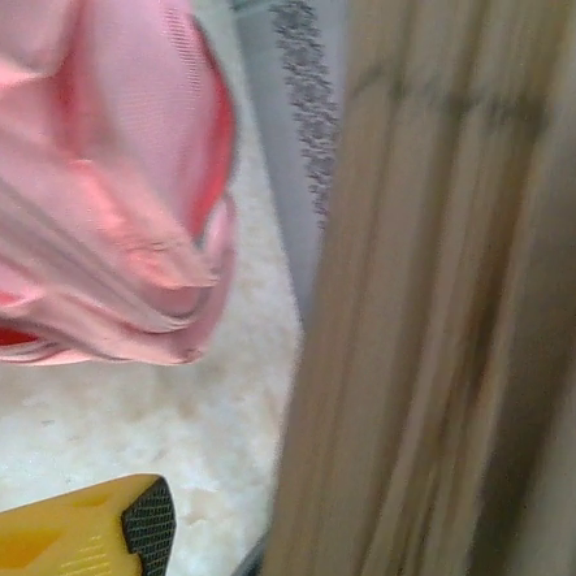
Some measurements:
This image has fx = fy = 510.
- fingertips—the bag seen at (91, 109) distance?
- about 18.4 centimetres
